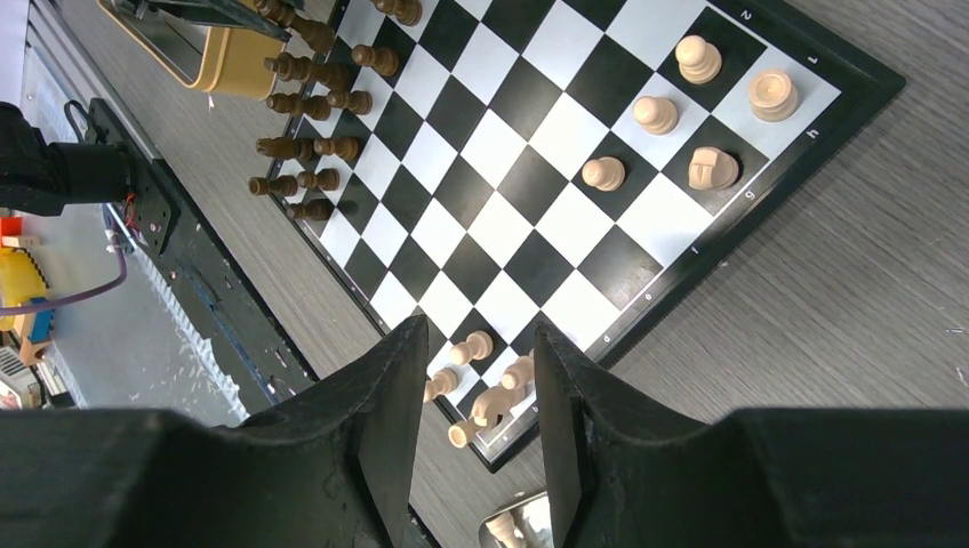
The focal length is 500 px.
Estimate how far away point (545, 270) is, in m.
0.267
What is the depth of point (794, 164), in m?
0.199
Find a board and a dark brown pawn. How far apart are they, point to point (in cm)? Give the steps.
Board: at (469, 236), depth ≈ 29.2 cm
Dark brown pawn: at (378, 57), depth ≈ 29.2 cm
Gap across the image ≈ 12.0 cm
Depth gap = 29.2 - 29.2 = 0.0 cm
Straight-line distance = sqrt(gap across the image^2 + depth gap^2) = sqrt(12.0^2 + 0.0^2) = 12.0 cm
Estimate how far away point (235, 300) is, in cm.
47.2
